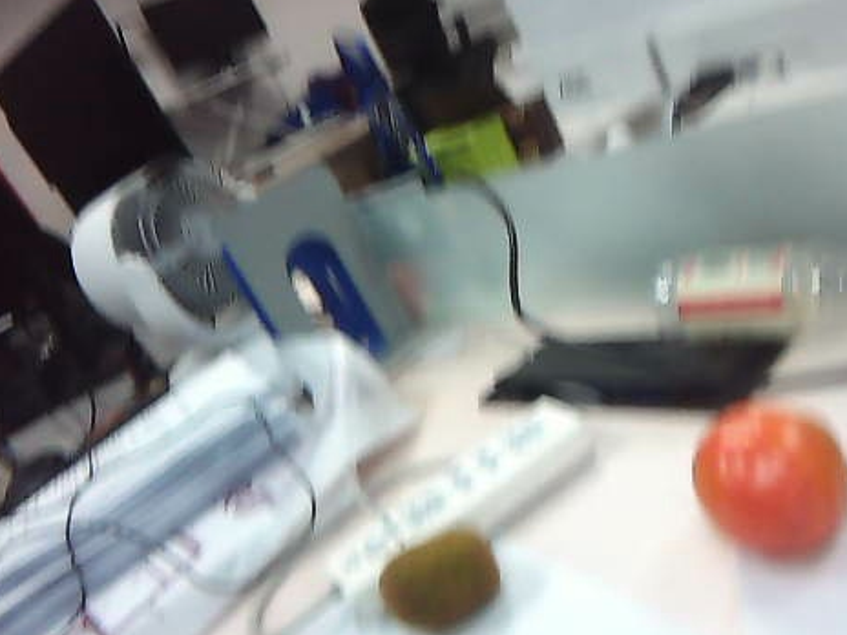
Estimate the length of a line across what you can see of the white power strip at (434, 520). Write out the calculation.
Real size ≈ 19.3 cm
Edge pixels: (339, 588), (579, 419)
Size in pixels = sqrt((579 - 339)^2 + (588 - 419)^2) = 294 px
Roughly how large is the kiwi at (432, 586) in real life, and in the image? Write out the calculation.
Real size ≈ 7.0 cm
Edge pixels: (388, 609), (494, 556)
Size in pixels = sqrt((494 - 388)^2 + (609 - 556)^2) = 119 px
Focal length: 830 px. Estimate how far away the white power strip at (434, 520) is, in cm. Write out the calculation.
Distance from the camera = focal length * real size / size in pixels = 830 * 19.3 / 294 = 54.5 cm
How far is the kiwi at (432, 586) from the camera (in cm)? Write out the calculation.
Distance from the camera = focal length * real size / size in pixels = 830 * 7.0 / 119 = 48.8 cm
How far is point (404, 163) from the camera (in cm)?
105.2
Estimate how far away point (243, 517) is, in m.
0.681
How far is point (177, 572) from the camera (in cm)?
65.0
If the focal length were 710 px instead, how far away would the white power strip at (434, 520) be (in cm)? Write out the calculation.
Distance from the camera = focal length * real size / size in pixels = 710 * 19.3 / 294 = 46.6 cm
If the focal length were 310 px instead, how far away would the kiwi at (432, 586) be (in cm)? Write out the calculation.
Distance from the camera = focal length * real size / size in pixels = 310 * 7.0 / 119 = 18.2 cm
